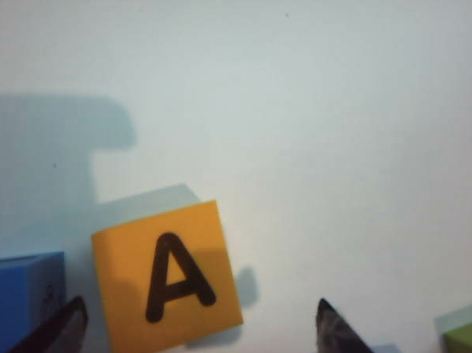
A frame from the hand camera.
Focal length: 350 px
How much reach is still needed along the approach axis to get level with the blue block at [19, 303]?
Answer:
2.2 centimetres.
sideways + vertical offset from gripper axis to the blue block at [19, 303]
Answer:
6.7 centimetres left, 2.3 centimetres down.
